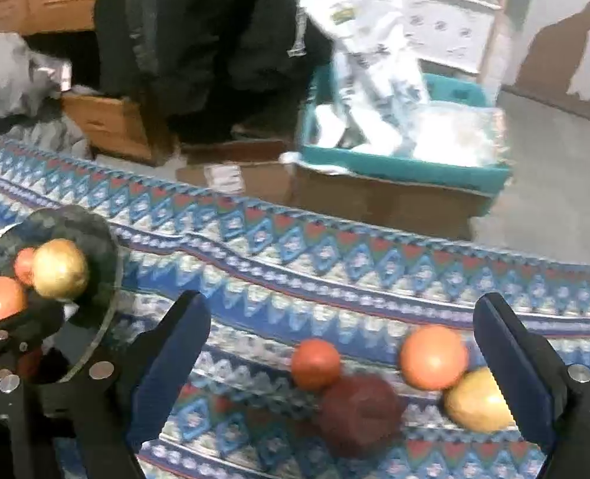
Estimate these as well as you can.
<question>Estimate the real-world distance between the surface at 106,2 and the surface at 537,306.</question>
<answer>34.0 inches</answer>
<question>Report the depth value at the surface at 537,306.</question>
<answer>13.5 inches</answer>
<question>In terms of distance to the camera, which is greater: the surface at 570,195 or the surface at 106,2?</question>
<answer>the surface at 570,195</answer>
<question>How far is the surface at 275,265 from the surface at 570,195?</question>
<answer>44.5 inches</answer>
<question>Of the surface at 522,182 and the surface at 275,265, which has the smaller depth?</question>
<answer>the surface at 275,265</answer>
